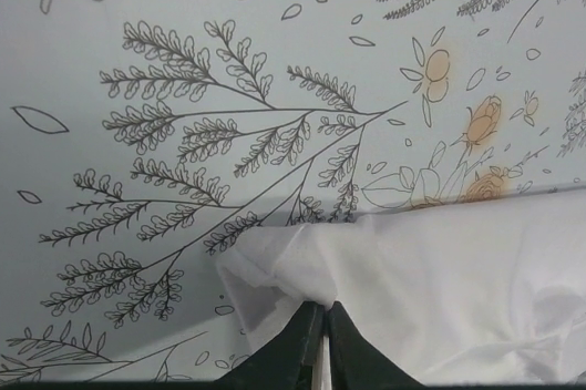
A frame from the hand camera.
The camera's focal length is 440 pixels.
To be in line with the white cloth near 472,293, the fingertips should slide 8 cm to the right.
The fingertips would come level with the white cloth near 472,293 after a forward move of 5 cm.
